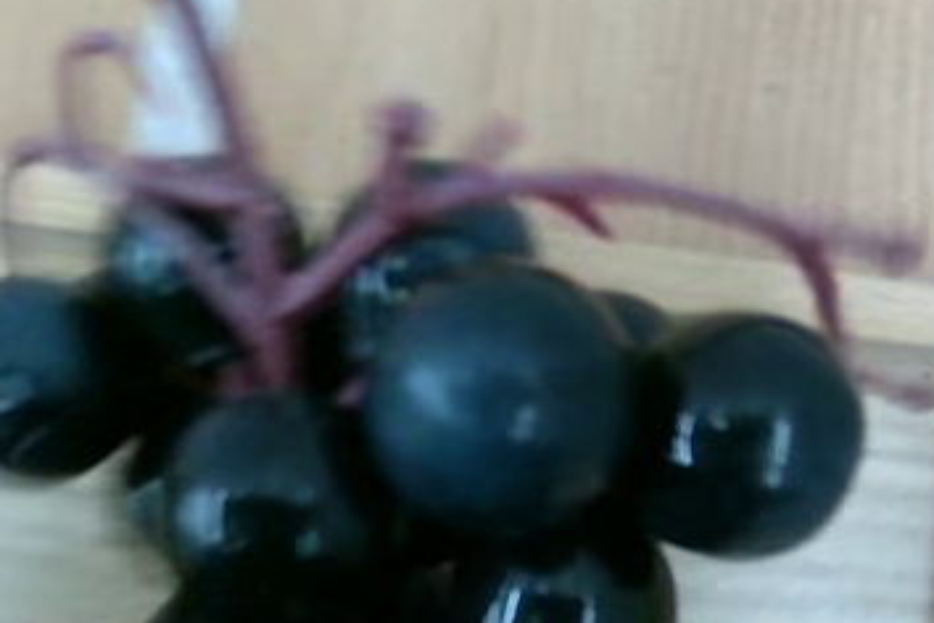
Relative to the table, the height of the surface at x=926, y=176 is 0.0 cm.
